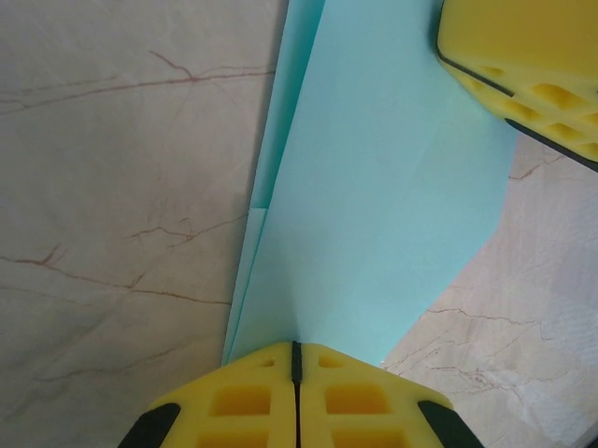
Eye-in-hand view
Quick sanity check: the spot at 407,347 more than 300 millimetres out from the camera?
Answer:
no
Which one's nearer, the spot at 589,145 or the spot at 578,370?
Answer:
The closer one is the spot at 589,145.
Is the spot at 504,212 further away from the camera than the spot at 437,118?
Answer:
yes
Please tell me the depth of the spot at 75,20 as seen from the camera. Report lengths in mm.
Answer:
I'd estimate 53 millimetres.
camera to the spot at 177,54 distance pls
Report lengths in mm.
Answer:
Around 62 millimetres.
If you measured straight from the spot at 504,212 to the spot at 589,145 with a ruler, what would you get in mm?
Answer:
Around 43 millimetres, point to point.
